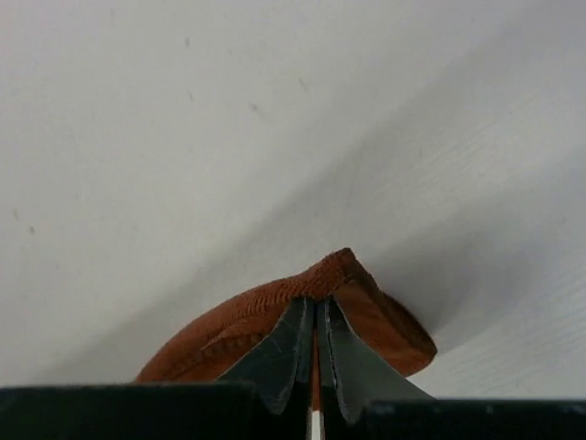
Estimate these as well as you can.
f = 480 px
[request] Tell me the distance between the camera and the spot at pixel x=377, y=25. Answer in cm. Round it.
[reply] Roughly 32 cm.
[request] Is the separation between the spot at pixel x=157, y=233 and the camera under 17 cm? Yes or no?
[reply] No.
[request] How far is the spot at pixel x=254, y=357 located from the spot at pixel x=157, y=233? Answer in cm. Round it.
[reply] Roughly 33 cm.
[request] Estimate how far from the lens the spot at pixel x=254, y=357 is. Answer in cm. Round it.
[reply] Roughly 9 cm.
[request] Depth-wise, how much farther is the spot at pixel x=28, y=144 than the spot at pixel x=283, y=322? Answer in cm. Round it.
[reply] Roughly 35 cm.
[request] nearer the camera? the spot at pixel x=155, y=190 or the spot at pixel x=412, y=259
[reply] The spot at pixel x=412, y=259.
